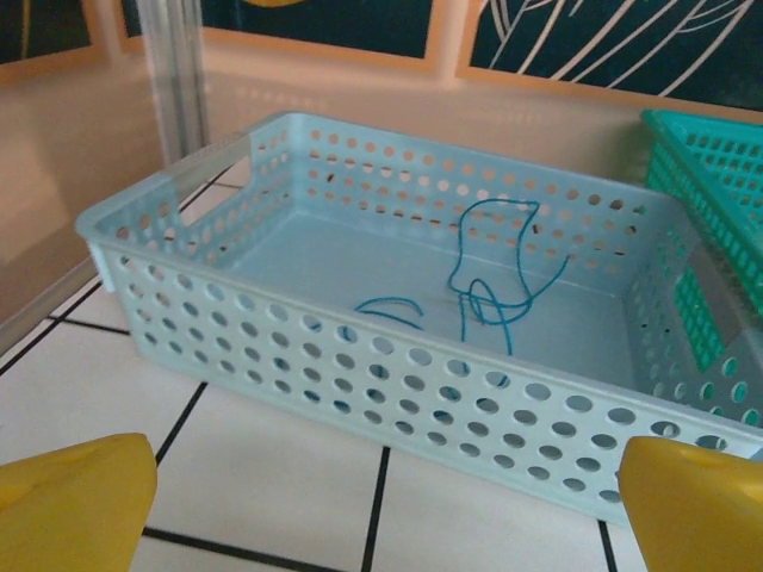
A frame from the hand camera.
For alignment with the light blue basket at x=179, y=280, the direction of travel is left.
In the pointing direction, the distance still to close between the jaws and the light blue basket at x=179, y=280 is 110 millimetres.
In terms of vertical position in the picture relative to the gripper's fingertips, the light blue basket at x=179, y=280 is further up.
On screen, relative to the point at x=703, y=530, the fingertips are higher.
